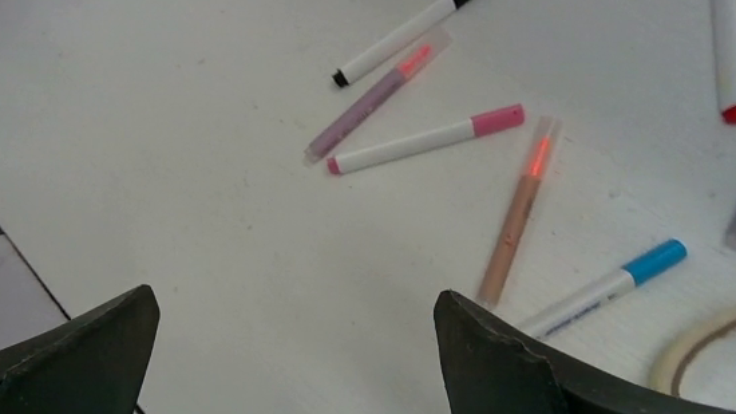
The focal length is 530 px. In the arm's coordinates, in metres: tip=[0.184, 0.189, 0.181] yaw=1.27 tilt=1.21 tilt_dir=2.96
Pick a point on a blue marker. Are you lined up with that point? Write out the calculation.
Blue marker: at (667, 255)
Spot straight below the gripper: (393, 356)
Offset right in the picture ~ 0.145 m
Offset up in the picture ~ 0.047 m
Picture right, in the arm's axes = (cos(yaw), sin(yaw)) = (cos(1.27), sin(1.27)) = (0.296, 0.955)
Picture up, in the arm's axes = (-sin(yaw), cos(yaw)) = (-0.955, 0.296)
Move = offset right * picture right + offset up * picture up = 0.145 * (0.296, 0.955) + 0.047 * (-0.955, 0.296) = (-0.002, 0.152) m
New position = tip + move = (0.184, 0.189) + (-0.002, 0.152) = (0.182, 0.341) m
Distance to move = sqrt((-0.002)**2 + 0.152**2) = 0.152 m
Lined up (within 0.02 m)? 0.152 >= 0.02, so no
